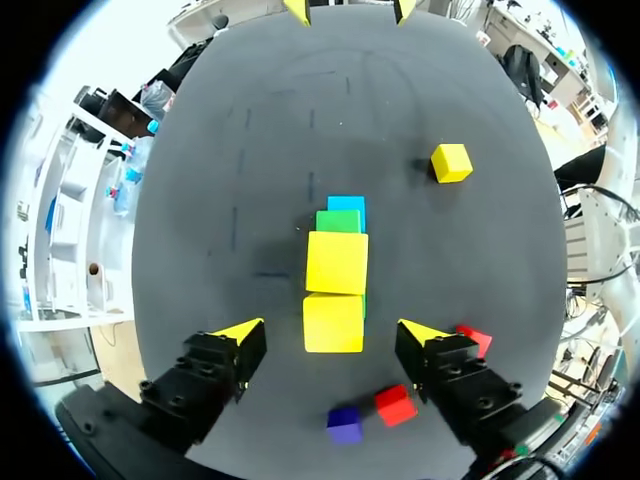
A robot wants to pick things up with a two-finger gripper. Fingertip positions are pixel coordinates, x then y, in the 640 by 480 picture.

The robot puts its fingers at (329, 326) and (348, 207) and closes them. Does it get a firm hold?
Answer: No

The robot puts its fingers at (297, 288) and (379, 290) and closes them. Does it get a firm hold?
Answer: Yes

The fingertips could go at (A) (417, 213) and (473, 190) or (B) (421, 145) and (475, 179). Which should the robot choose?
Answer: B

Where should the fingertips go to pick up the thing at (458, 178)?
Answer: [[444, 142], [449, 194]]

